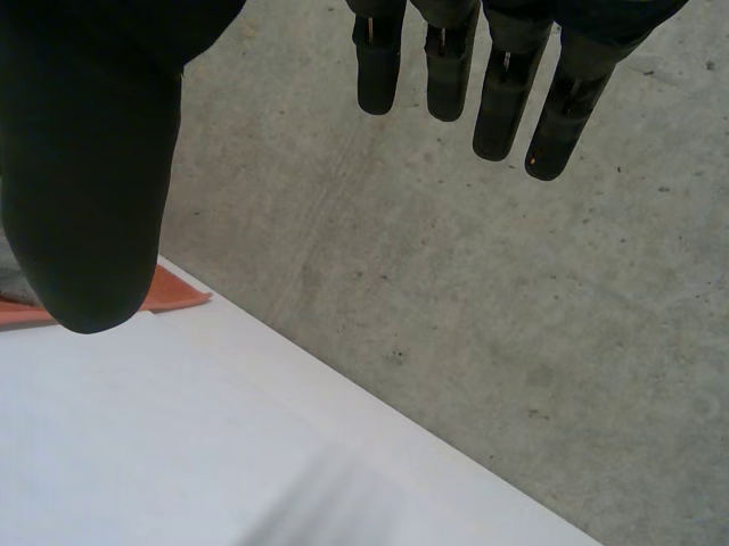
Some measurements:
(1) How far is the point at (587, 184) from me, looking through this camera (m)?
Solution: 0.588 m
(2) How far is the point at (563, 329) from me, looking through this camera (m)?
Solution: 0.605 m
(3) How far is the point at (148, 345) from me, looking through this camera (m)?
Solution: 0.519 m
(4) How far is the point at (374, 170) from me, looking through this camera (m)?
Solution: 0.676 m
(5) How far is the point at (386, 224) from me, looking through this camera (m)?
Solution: 0.675 m
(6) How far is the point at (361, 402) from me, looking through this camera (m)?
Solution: 0.649 m
